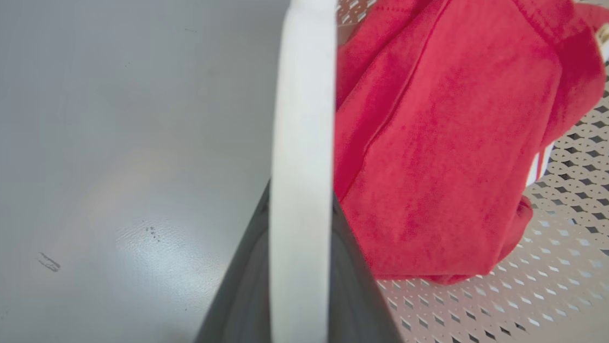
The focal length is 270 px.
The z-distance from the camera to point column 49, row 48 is 0.20 metres.
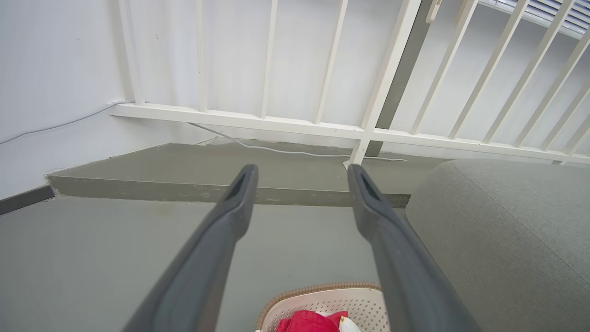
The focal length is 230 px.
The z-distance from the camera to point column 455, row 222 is 0.51 metres.
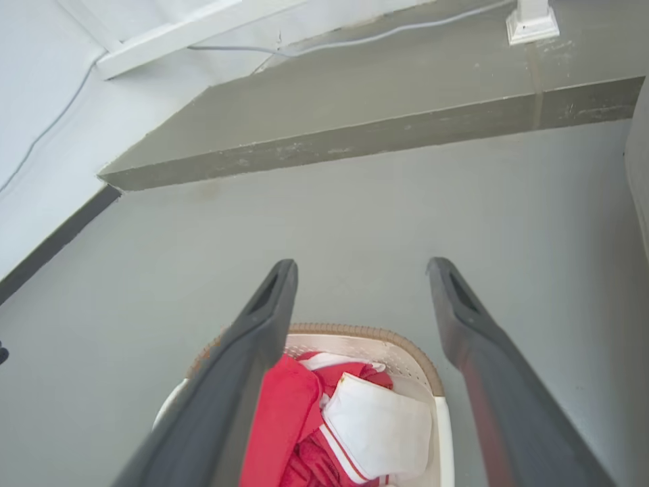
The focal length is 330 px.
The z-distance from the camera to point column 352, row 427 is 0.33 metres.
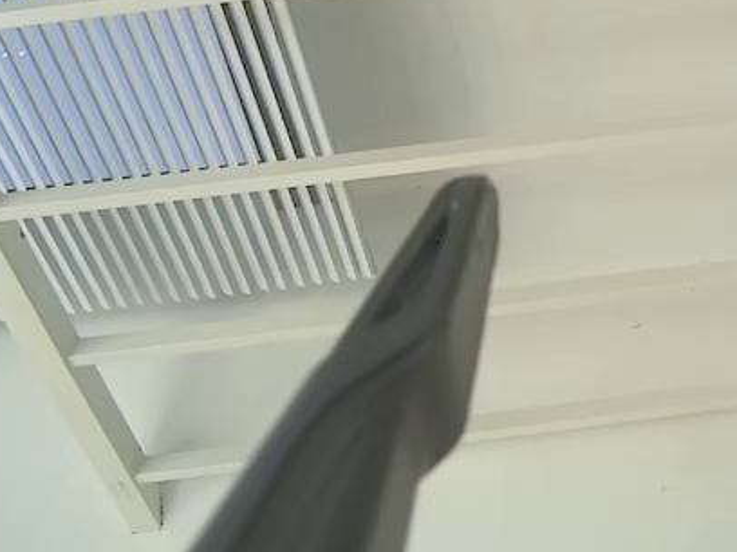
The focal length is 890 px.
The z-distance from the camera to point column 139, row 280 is 1.15 metres.
